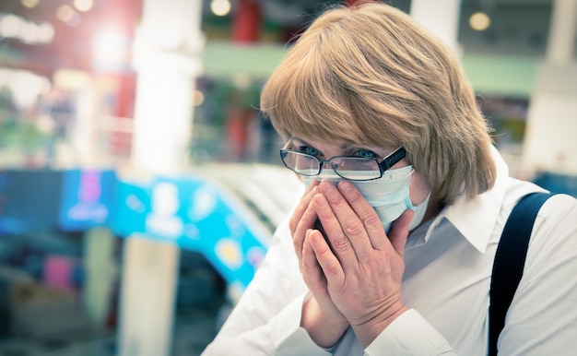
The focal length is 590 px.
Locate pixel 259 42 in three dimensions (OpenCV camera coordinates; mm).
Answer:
(-792, -3683, 16031)

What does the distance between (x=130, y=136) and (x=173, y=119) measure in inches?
40.1

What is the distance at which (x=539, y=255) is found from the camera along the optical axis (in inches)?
40.2

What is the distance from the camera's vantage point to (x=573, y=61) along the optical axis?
18.1ft

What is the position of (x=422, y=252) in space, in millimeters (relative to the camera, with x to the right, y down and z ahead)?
(280, 155, 1226)

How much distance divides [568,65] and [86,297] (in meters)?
12.4

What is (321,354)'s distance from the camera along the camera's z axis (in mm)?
1208

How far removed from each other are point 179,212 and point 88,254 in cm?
790

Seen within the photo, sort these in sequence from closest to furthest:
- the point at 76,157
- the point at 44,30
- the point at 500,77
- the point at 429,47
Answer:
the point at 429,47
the point at 500,77
the point at 76,157
the point at 44,30

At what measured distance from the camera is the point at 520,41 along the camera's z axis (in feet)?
26.9

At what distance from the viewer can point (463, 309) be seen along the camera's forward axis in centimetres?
111

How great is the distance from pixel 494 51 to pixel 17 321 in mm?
11266

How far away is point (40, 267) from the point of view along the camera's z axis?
44.3ft

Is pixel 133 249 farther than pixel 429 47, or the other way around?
pixel 133 249

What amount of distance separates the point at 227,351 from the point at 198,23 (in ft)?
24.4

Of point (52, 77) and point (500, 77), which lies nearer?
point (500, 77)

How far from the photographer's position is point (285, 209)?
7.70 m

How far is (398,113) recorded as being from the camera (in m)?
1.06

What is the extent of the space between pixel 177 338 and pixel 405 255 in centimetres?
1286

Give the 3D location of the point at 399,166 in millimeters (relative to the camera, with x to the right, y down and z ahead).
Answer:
(214, -22, 1130)

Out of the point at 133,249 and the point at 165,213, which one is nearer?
the point at 165,213

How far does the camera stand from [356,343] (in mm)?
1199

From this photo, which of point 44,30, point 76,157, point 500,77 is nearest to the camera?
point 500,77
